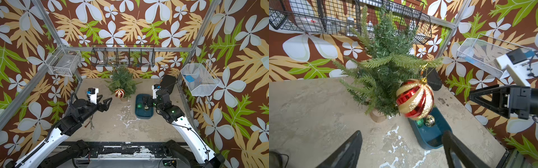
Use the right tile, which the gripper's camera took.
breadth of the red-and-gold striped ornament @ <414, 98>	68 mm.
